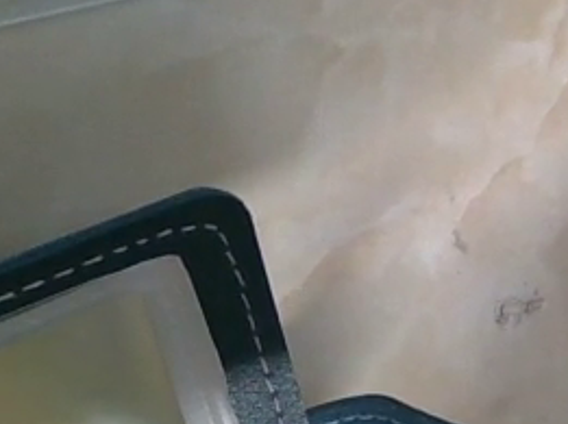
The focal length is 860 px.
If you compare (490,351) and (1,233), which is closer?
(1,233)

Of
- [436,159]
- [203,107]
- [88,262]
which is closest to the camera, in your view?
[88,262]

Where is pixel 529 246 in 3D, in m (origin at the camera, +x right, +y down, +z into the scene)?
(0.048, 0.007, 0.164)

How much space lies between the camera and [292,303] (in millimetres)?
132

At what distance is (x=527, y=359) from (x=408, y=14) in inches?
3.09

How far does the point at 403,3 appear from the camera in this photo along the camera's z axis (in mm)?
132

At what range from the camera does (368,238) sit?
138mm

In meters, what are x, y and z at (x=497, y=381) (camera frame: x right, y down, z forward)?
(0.042, 0.034, 0.166)

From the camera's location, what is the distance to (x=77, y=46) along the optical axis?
4.12 inches

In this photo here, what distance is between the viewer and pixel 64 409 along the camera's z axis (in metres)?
0.112

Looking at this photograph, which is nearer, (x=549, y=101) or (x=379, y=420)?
(x=379, y=420)

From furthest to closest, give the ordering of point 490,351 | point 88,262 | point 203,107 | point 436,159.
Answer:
point 490,351, point 436,159, point 203,107, point 88,262

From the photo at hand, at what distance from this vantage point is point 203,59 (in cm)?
11.5

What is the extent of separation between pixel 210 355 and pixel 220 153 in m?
0.031

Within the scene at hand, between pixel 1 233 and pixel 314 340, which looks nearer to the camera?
pixel 1 233

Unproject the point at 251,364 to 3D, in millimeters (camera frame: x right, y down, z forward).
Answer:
(-3, 18, 100)

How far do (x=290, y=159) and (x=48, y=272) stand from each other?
0.140 feet

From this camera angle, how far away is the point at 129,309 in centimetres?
11.3

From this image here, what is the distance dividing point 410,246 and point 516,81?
0.122 ft

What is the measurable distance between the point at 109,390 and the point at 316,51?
0.054 m

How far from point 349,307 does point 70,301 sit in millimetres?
52

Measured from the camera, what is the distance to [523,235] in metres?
0.162

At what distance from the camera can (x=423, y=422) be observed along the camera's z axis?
116 millimetres
